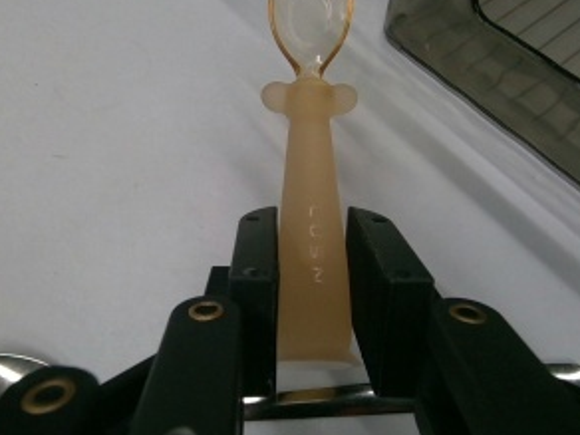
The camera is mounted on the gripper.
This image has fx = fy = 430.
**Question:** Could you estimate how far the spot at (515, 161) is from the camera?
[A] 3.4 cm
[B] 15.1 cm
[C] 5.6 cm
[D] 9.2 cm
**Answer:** B

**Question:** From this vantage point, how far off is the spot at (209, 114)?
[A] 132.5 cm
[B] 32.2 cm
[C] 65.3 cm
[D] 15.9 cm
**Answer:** D

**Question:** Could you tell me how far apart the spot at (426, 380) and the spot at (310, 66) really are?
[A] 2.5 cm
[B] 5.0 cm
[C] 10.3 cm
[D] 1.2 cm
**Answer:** C

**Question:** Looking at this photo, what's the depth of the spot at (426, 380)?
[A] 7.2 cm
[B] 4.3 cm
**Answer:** A

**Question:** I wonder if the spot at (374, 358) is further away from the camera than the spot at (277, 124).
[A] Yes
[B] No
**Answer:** B

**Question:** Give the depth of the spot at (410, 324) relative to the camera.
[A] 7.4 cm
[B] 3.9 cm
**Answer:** A

